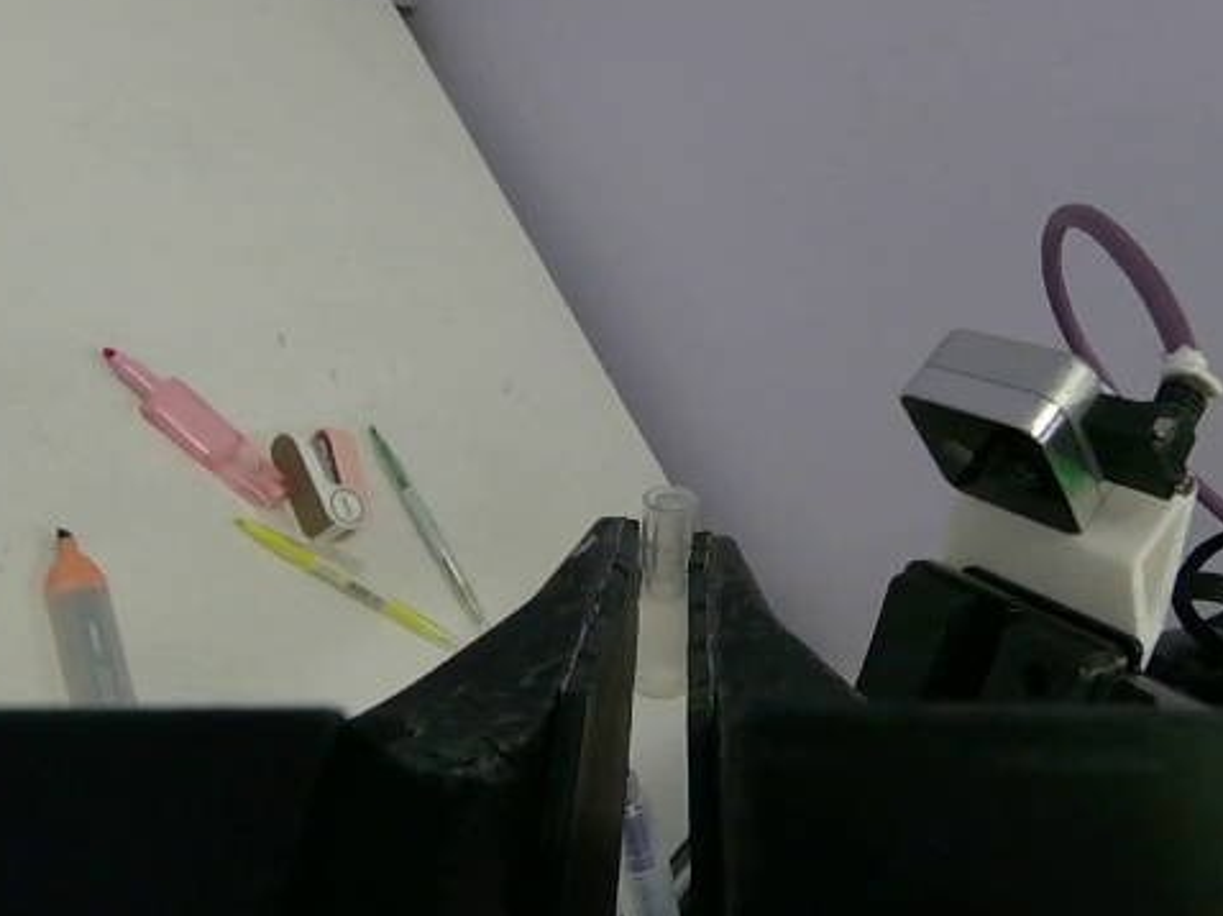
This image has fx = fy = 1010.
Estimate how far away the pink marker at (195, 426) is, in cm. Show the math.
True span: about 11.4 cm
Opposite edges: (106, 349), (280, 501)
Span in the image = sqrt((280 - 106)^2 + (501 - 349)^2) = 231 px
Depth = focal length * true span / span in the image = 1010 * 11.4 / 231 = 49.8 cm
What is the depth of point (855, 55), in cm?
74.5
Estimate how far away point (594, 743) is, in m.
0.078
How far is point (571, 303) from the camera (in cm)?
89.7
